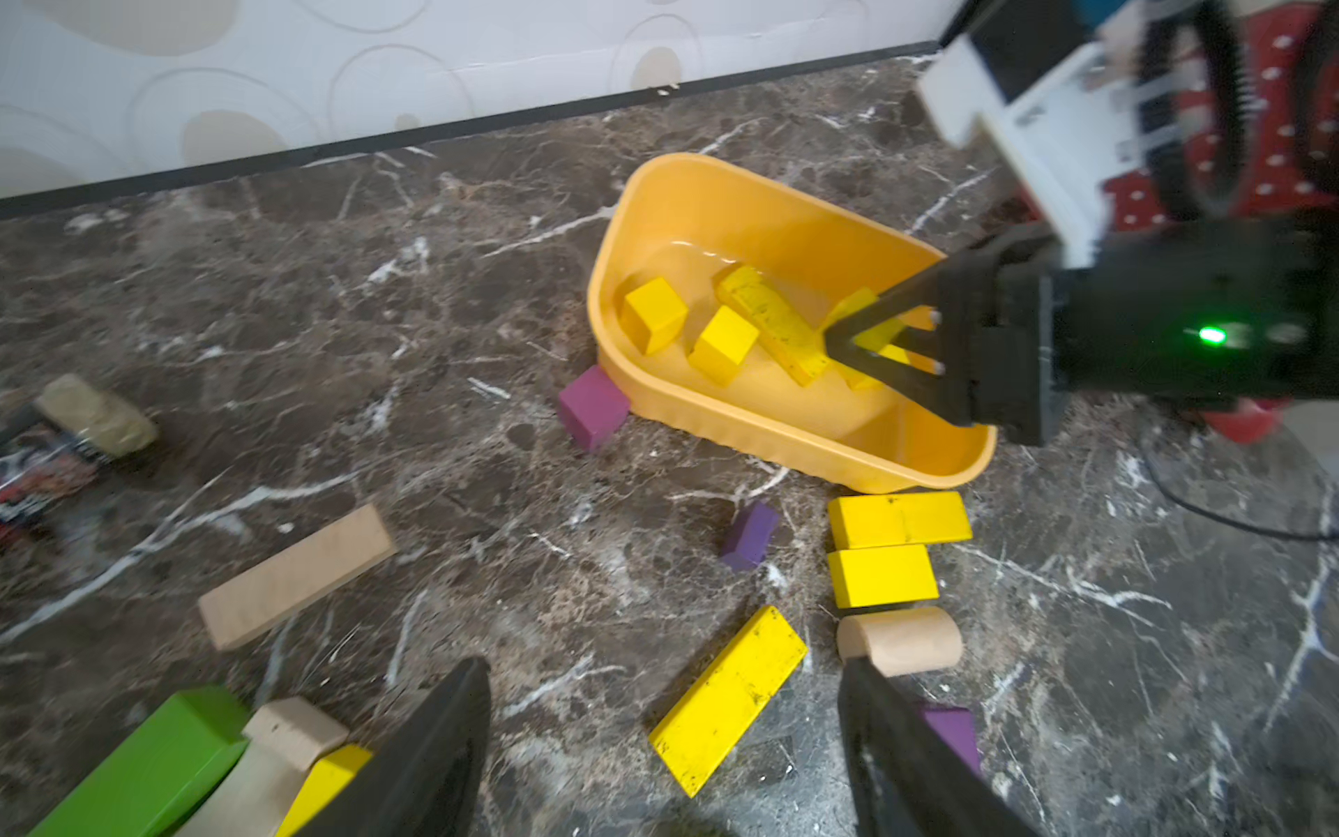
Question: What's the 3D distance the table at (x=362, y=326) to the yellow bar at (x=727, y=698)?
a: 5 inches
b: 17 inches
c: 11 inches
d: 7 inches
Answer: c

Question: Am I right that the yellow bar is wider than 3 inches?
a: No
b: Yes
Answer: a

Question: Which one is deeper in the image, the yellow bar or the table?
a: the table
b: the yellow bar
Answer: a

